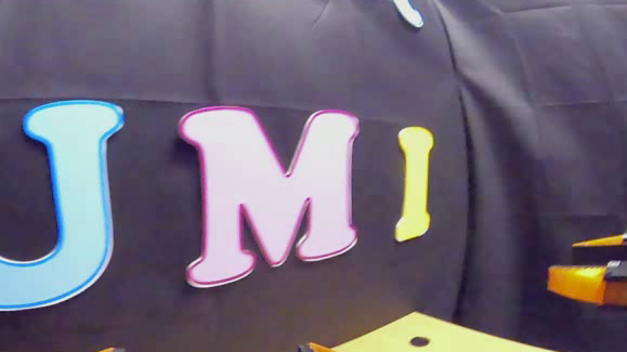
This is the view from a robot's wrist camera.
| pixel <321, 227> depth value | 63 cm |
| pixel <326, 261> z-depth | 65 cm |
| direct distance pixel <438, 226>–pixel <326, 261> | 39 cm |
| nearest to cam (pixel <142, 70>|pixel <438, 226>) | pixel <142, 70> |
